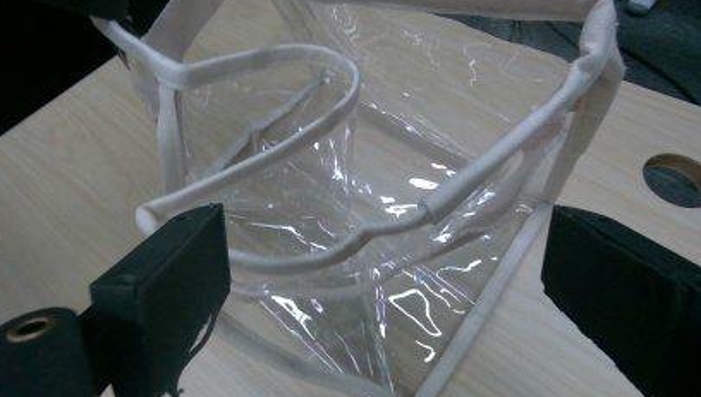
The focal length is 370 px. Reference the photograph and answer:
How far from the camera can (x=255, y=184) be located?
31.6 cm

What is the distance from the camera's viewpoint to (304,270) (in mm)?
268

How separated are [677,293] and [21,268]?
0.406 metres

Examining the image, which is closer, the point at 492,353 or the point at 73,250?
the point at 492,353

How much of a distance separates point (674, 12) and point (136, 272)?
5.969ft

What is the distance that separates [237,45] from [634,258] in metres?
0.430

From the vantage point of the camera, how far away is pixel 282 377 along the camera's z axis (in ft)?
0.796

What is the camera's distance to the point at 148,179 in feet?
1.099

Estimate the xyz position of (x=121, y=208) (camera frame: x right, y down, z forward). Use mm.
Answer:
(-199, 9, 322)

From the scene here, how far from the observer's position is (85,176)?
34.5cm

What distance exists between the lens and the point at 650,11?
1306 mm

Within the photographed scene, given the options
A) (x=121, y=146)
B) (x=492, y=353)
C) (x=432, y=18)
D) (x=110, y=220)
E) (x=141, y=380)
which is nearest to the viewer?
(x=141, y=380)

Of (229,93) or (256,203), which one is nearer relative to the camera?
(256,203)

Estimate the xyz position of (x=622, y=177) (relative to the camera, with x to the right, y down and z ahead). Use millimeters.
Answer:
(214, -16, 290)

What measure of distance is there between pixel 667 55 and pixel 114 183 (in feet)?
5.183

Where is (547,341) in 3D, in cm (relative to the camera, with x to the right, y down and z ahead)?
(12.6, 9.2, 23.8)

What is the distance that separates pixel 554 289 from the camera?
0.304ft

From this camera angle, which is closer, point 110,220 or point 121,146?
point 110,220

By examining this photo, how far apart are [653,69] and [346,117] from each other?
4.369 feet

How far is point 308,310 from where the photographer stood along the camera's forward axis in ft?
0.853

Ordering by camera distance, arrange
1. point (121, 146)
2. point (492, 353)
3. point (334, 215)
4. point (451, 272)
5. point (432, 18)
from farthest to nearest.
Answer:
point (432, 18) > point (121, 146) > point (334, 215) > point (451, 272) > point (492, 353)

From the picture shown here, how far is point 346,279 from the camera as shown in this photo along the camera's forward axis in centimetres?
26.8

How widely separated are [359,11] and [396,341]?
1.171 feet
